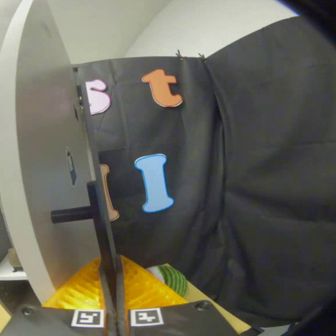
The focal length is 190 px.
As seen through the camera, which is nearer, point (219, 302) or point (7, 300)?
point (7, 300)

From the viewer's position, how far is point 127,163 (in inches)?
33.16

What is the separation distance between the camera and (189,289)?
579mm

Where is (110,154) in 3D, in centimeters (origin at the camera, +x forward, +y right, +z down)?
(82.4, -25.3, -7.2)

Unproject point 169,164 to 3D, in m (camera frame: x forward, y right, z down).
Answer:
(0.886, 0.011, -0.020)

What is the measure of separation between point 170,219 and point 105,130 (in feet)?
1.872

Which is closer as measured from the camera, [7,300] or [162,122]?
[7,300]

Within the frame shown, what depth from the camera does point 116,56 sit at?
1721 millimetres

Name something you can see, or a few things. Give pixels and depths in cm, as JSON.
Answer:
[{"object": "white shelf", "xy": [4, 271], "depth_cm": 27.4}]

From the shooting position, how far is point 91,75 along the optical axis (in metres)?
0.801

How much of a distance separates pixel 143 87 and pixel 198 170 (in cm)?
52.1

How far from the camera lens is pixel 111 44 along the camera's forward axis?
4.933ft

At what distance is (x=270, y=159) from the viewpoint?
0.722 meters

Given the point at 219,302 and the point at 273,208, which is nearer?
the point at 273,208

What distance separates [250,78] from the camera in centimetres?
72.2

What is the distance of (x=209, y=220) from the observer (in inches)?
36.68

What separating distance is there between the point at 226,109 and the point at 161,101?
32.4cm

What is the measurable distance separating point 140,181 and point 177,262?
0.539 meters
